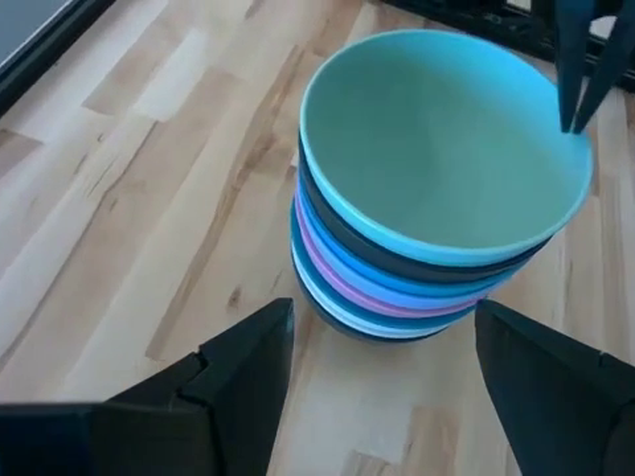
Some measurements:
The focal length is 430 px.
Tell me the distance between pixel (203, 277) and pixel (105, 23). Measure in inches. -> My estimate is 13.8 in.
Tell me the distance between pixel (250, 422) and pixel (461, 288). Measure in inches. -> My estimate is 6.2 in.
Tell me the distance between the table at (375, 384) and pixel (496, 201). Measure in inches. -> My estimate is 8.3 in.
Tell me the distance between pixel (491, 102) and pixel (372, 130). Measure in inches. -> My estimate is 2.7 in.
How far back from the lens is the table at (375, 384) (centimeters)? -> I'd say 37.5 cm.
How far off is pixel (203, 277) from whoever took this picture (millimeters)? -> Roughly 398 mm from the viewpoint.
